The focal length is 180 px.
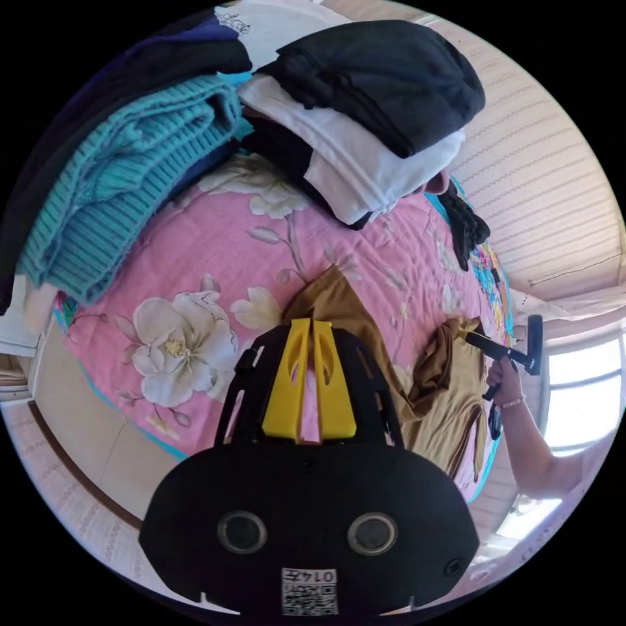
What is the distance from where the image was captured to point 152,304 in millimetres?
130

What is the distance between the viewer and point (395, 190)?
0.472 feet

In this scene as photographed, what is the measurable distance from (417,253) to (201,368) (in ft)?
1.357

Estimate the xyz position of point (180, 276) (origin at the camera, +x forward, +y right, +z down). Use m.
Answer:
(0.144, -0.128, -0.040)

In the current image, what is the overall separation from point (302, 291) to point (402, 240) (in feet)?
0.824

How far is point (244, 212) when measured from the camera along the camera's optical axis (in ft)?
0.590

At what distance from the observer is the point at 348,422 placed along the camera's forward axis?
0.206 ft

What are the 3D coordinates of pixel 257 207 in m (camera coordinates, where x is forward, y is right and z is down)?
(0.189, -0.069, -0.134)

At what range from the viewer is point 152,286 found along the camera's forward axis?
13.1cm

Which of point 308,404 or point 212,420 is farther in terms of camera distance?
point 308,404

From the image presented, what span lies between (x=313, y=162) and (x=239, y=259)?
0.423 feet

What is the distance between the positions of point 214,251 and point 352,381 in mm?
172

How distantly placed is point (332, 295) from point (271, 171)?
0.657 feet

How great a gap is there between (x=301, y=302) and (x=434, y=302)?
311 millimetres

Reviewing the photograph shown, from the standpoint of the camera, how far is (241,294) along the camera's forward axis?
0.168 m

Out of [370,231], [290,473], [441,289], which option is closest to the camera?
[290,473]

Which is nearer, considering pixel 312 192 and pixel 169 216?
pixel 169 216

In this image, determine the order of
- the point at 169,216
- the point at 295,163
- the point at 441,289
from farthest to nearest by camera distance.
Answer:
the point at 441,289
the point at 295,163
the point at 169,216

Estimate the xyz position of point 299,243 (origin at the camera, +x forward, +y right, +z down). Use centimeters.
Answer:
(21.0, -1.9, -9.1)

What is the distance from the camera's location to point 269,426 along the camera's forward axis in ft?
0.199

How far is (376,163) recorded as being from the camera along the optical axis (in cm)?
12.8

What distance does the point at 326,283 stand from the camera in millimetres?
215

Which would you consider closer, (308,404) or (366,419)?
(366,419)
